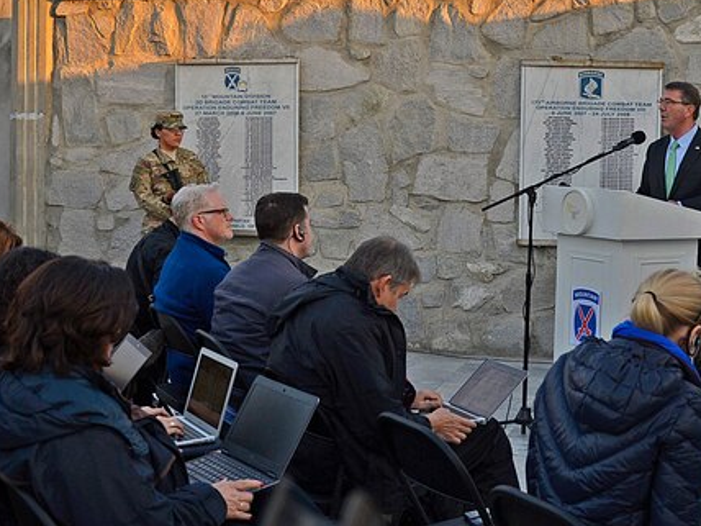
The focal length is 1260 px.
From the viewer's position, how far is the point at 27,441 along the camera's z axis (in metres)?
2.86

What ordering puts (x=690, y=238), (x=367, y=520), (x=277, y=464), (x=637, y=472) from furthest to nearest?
1. (x=690, y=238)
2. (x=277, y=464)
3. (x=637, y=472)
4. (x=367, y=520)

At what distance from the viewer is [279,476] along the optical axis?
3513mm

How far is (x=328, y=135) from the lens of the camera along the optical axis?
30.1ft

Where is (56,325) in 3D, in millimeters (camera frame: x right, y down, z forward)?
(-653, 139, 2935)

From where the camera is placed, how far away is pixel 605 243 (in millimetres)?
5933

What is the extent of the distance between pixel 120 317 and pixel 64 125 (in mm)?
7062

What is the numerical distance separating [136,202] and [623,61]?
3747 millimetres

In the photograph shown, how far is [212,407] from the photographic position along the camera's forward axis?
419cm

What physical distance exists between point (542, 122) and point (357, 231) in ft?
5.15

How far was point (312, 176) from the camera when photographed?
9245 mm

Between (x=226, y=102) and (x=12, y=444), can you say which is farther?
(x=226, y=102)

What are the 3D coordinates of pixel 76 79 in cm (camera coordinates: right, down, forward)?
(-203, -138, 974)

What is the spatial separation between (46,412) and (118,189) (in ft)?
22.9

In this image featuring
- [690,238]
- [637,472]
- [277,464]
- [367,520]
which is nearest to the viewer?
[367,520]

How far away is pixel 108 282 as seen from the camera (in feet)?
9.93

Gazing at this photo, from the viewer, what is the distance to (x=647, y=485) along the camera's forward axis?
2694mm

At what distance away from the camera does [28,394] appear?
9.43 feet

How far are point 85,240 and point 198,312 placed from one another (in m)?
4.66

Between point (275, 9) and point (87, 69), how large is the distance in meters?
1.53

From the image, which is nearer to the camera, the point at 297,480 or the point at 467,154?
the point at 297,480

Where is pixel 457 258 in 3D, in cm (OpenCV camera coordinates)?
(76, -3, 886)
